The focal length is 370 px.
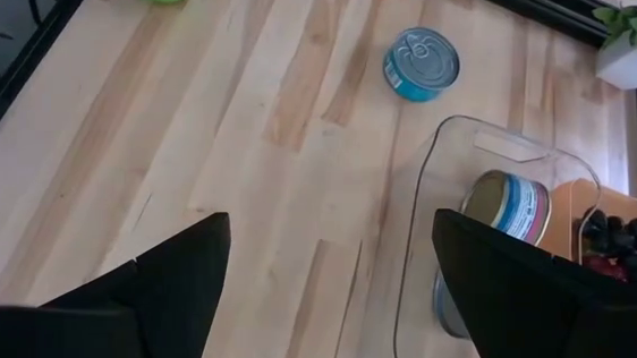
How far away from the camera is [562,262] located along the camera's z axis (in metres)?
0.075

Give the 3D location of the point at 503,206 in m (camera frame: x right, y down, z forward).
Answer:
(0.167, 0.025, 0.338)

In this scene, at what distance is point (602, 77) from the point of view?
54.2 cm

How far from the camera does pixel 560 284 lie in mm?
65

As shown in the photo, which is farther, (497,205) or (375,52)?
(375,52)

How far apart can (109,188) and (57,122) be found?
0.273 ft

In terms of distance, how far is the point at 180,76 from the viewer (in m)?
0.383

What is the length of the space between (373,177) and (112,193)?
0.260 m

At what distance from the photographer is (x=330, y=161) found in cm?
39.8

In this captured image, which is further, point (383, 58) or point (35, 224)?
point (383, 58)

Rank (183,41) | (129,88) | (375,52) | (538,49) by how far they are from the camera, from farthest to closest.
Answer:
(538,49) → (375,52) → (183,41) → (129,88)

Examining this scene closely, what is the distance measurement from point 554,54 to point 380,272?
42.4 cm

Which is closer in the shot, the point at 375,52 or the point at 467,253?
the point at 467,253

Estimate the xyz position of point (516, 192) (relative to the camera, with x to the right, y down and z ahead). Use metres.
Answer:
(0.180, 0.012, 0.341)

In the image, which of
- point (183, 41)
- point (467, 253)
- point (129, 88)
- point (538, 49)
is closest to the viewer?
point (467, 253)

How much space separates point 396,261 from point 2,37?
0.452 m

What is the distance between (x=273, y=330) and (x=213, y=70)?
272 millimetres

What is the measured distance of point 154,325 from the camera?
6.3cm

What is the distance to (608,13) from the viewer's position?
19.41 inches

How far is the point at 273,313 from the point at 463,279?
27.5 cm

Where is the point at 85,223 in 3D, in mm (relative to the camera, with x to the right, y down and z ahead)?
(-208, 40, 320)

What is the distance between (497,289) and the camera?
8.0cm

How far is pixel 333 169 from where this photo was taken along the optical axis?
396 mm
